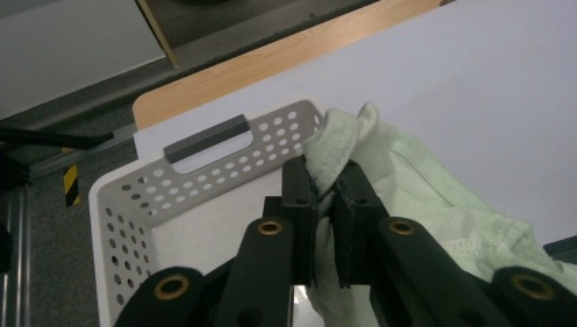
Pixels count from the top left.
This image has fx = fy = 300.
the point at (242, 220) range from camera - 11.8 inches
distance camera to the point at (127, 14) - 45.4 inches
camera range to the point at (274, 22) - 59.7 inches
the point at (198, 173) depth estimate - 11.1 inches
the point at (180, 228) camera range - 11.9 inches
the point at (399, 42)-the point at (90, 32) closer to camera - The point at (399, 42)
